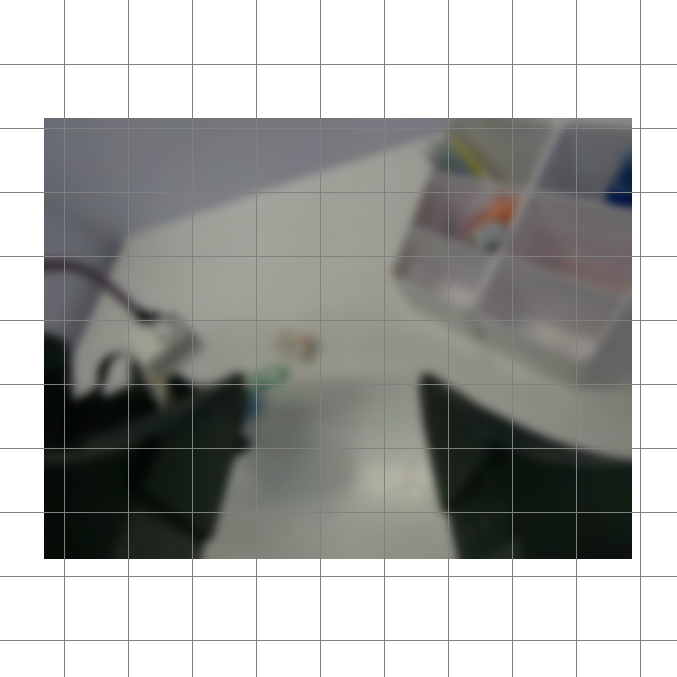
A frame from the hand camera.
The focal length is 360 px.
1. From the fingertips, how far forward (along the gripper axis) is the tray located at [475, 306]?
approximately 13.3cm
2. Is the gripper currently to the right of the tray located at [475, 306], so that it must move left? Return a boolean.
false
